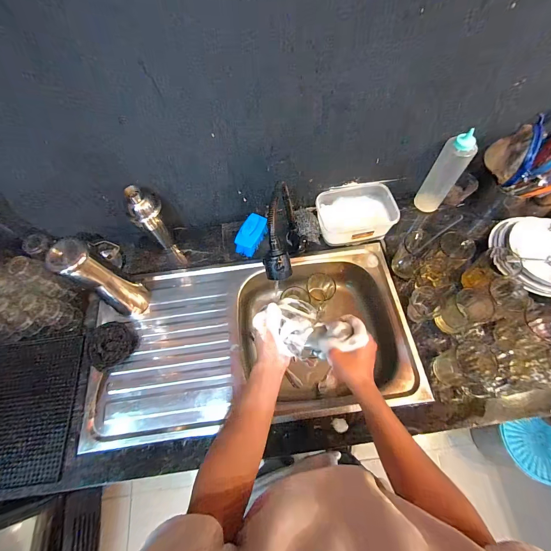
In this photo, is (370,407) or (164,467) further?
(164,467)

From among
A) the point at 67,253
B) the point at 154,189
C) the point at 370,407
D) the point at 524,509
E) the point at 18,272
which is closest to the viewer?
the point at 370,407

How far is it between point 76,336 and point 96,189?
1.221ft

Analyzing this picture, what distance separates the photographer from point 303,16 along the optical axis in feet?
1.512

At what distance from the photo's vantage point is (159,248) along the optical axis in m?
0.790

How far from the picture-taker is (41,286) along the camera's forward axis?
0.626 m

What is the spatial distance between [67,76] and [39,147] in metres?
0.195

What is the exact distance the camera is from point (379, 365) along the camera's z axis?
73.8 cm

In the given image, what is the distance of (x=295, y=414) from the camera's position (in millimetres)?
608

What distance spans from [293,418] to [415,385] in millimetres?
275

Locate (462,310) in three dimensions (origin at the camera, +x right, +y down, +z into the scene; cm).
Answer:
(43.3, 8.2, 66.5)

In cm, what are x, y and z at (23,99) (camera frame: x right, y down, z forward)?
(-48.6, -34.0, 55.3)

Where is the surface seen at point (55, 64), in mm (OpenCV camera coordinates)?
(-385, -369, 502)

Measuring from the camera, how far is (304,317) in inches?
21.52

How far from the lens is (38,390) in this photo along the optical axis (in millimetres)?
690

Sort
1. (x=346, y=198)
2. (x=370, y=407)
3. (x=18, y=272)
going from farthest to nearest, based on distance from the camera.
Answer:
(x=346, y=198), (x=18, y=272), (x=370, y=407)

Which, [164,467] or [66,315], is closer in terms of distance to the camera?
[164,467]

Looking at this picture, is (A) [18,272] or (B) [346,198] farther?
(B) [346,198]

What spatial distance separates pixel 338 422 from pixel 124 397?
1.496 ft

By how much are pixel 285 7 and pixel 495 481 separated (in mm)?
1935

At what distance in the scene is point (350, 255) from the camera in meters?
0.774

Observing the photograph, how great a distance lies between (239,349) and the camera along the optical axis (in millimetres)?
679

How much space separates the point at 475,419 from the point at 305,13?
819mm
